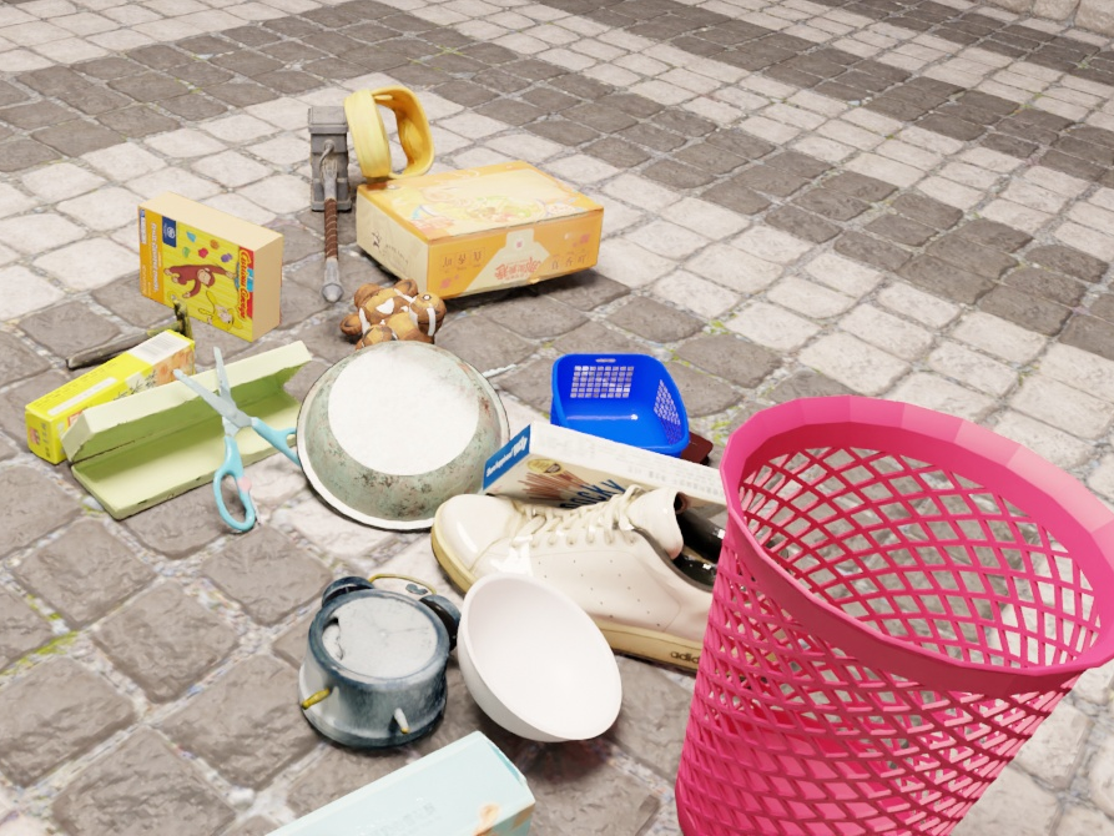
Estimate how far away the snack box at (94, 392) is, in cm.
87.1
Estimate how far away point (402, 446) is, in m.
0.806
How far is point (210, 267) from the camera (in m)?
0.979
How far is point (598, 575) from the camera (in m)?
0.687
